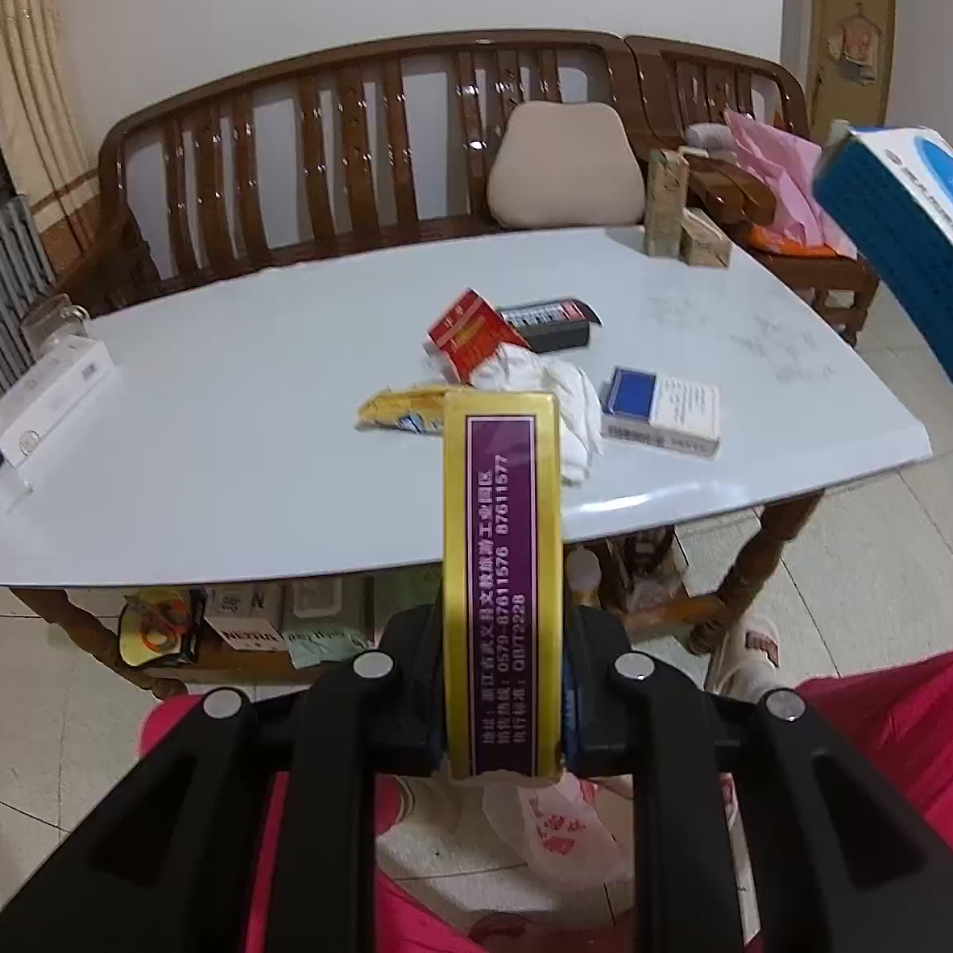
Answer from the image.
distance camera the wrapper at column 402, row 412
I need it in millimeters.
It's 341 millimeters away.

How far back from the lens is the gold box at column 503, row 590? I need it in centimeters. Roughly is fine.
That's 7 centimeters.

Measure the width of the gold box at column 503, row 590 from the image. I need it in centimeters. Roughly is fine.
Just about 2 centimeters.

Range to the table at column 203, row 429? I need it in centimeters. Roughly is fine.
Roughly 37 centimeters from the viewpoint.

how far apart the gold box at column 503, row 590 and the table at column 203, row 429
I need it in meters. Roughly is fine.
Around 0.39 meters, point to point.

